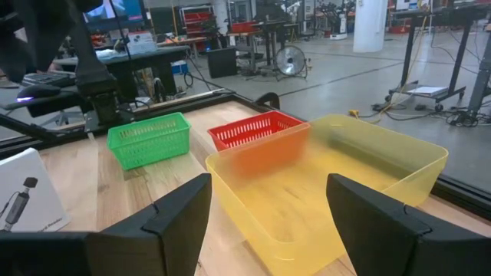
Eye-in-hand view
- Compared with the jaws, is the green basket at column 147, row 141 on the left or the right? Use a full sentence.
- With the gripper as reference, the green basket at column 147, row 141 sits to the left.
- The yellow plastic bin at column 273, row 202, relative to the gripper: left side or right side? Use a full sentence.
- Horizontally, the yellow plastic bin at column 273, row 202 is offset from the gripper to the right.
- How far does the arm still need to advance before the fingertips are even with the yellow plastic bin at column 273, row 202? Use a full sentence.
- The forward offset of the yellow plastic bin at column 273, row 202 from the gripper's fingertips along the approach axis is 19.8 cm.
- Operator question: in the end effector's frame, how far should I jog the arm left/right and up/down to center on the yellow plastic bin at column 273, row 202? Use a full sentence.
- In gripper coordinates, pointing the fingers straight at the yellow plastic bin at column 273, row 202 calls for a shift of 2.7 cm right and 14.7 cm down.
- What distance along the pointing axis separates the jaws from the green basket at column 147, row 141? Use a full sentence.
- Along where the gripper points, the separation between its tips and the green basket at column 147, row 141 is 33.4 cm.
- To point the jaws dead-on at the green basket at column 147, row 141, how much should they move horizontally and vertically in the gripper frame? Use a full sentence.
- In the gripper frame, pointing the fingers straight at the green basket at column 147, row 141 calls for a shift of 19.4 cm left and 10.9 cm down.
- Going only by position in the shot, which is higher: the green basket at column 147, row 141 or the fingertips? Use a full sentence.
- The green basket at column 147, row 141 is higher in the shot.
